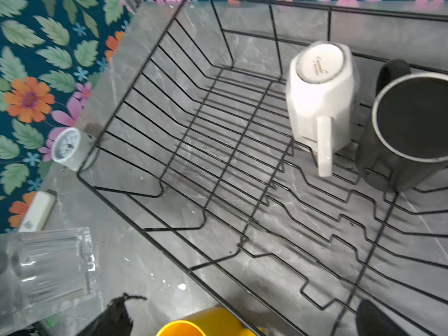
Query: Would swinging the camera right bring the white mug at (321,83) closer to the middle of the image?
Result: yes
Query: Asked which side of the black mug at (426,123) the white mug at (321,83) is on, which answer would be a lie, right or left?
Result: right
